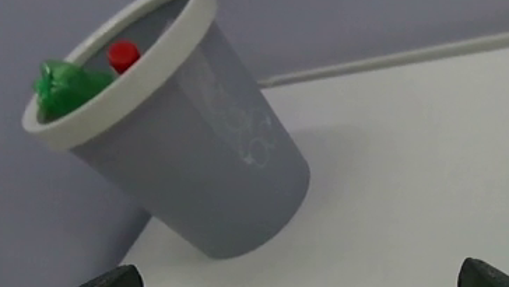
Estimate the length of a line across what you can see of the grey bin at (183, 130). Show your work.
Real size ~ 34.4 cm
Opposite edges: (95, 34), (266, 239)
Size in the image = sqrt((266 - 95)**2 + (239 - 34)**2) = 267 px
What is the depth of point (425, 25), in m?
0.779
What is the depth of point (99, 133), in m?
0.533
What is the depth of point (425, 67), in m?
0.763
